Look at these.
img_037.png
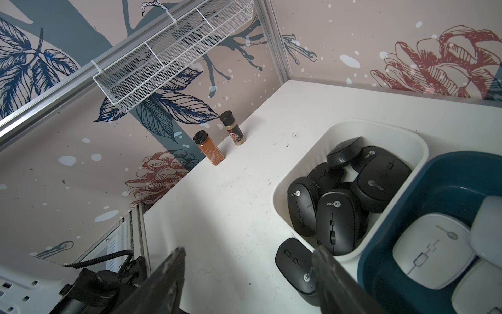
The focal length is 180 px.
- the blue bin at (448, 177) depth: 25.9 cm
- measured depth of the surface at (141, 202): 63.5 cm
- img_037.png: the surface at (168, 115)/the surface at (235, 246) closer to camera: the surface at (235, 246)
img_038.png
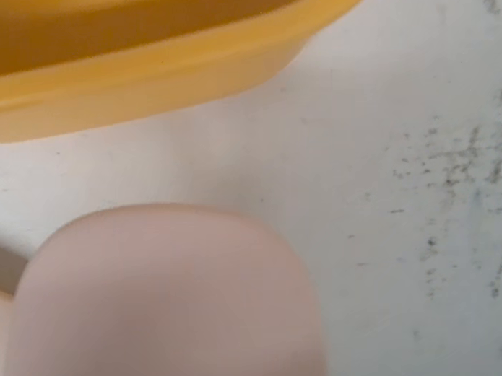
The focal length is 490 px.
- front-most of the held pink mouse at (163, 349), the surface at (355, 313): the held pink mouse at (163, 349)
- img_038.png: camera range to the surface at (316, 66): 16.8 cm
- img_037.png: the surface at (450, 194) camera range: 26.2 cm
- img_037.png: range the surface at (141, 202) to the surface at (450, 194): 79.1 cm
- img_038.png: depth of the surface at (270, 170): 16.1 cm
